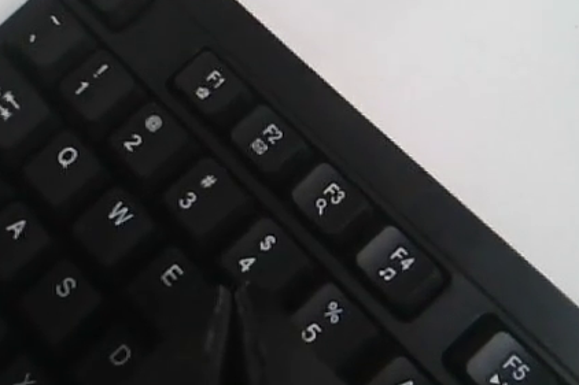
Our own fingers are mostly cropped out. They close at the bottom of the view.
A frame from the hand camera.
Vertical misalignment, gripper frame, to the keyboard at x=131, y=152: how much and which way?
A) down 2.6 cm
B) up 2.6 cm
B) up 2.6 cm

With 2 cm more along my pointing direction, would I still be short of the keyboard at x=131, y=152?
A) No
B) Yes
B) Yes

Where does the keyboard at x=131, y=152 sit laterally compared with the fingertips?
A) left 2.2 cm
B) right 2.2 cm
A) left 2.2 cm

